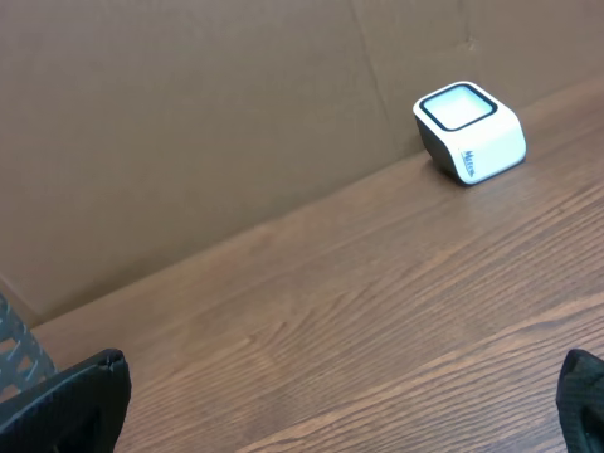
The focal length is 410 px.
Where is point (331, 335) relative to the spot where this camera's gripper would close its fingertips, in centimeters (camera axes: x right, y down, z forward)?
(2.0, 6.3, 26.8)

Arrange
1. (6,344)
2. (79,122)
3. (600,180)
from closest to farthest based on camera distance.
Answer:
(6,344) → (600,180) → (79,122)

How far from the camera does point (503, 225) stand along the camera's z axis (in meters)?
0.384

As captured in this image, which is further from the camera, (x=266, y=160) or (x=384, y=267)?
(x=266, y=160)

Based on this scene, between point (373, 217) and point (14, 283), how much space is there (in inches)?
23.58

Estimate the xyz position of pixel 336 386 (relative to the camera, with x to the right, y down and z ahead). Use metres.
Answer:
(0.027, 0.123, 0.311)

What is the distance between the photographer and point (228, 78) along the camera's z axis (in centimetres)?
57.3

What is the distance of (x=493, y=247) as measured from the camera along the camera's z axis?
0.364 meters

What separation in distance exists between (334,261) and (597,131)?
34.6cm

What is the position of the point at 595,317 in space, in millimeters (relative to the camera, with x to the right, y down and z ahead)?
(201, 62, 261)

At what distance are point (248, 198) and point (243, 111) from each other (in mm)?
134

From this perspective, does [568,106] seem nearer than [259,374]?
No

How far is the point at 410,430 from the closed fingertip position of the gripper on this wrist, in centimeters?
19.8

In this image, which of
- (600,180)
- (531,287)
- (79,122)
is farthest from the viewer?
(79,122)

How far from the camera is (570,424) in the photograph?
0.253 feet

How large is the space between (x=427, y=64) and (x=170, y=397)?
529 millimetres

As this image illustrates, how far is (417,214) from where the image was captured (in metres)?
0.471

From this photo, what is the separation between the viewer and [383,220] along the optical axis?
49.3 centimetres

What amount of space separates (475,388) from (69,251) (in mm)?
643

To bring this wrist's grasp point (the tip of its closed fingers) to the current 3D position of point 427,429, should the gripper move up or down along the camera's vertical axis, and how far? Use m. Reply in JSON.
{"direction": "down", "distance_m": 0.095}

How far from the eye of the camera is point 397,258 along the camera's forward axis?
41.7 cm

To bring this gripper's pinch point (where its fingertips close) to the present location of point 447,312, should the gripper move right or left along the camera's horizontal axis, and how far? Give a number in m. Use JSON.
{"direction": "right", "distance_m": 0.112}

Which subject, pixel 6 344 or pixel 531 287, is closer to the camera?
pixel 531 287

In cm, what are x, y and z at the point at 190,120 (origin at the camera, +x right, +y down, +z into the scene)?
(-15.7, -15.1, 59.6)

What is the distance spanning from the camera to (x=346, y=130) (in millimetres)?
611

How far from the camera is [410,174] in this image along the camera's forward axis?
1.853ft

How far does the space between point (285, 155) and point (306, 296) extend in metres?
0.268
